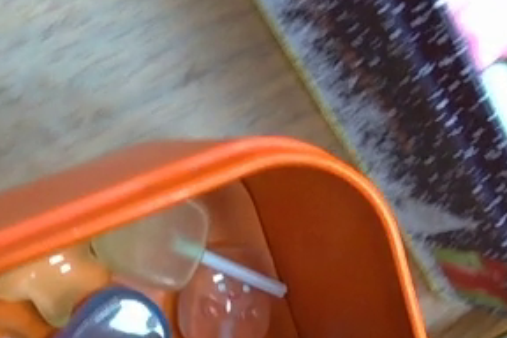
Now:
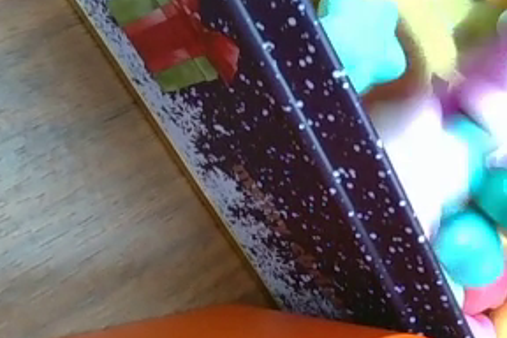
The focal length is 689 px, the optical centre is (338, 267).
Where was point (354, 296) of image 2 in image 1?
[394, 92]
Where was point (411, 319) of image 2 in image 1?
[441, 110]
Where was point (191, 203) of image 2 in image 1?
[252, 25]
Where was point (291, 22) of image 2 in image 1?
out of view
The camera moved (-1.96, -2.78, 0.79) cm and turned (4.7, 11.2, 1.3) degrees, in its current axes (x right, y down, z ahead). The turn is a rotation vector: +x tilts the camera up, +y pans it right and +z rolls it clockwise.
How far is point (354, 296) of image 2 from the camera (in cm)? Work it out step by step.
Same point in image 1: (394, 92)
Lens distortion: small
Corrected for the turn = (394, 92) rotated by (-4.7, -11.2, -1.3) degrees = (256, 151)
Disparity in y = 151 − 296 = -145 px
Pixels from centre = 151 − 267 = -116 px
Depth = (focal length × move down − pixels from centre × move ahead) / disparity = (689 × (-2.78) − (-116) × 0.79) / (-145) = (-1915.42 − (-91.64)) / (-145) = -1823.78 / (-145) = 12.6 cm
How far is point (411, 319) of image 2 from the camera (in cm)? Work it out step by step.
Same point in image 1: (441, 110)
Lens distortion: small
Corrected for the turn = (441, 110) rotated by (-4.7, -11.2, -1.3) degrees = (302, 169)
Disparity in y = 169 − 319 = -150 px
Pixels from centre = 169 − 267 = -98 px
Depth = (focal length × move down − pixels from centre × move ahead) / disparity = (689 × (-2.78) − (-98) × 0.79) / (-150) = (-1915.42 − (-77.42)) / (-150) = -1838 / (-150) = 12.3 cm
